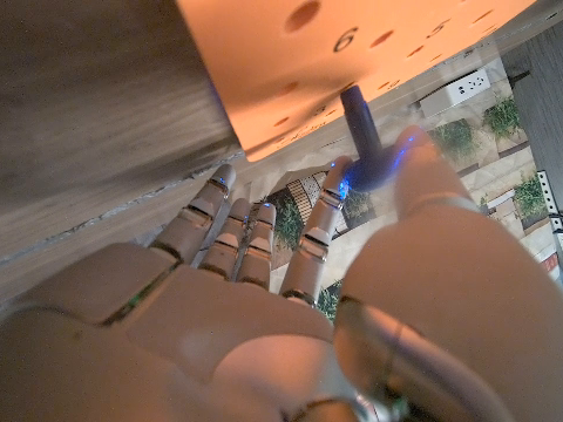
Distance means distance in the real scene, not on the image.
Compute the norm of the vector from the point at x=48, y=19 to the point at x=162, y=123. roughly 5.5 cm
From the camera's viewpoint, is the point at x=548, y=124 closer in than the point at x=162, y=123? no
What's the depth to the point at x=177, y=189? roughly 22.4 cm
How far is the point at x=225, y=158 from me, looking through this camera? roughly 20.7 cm
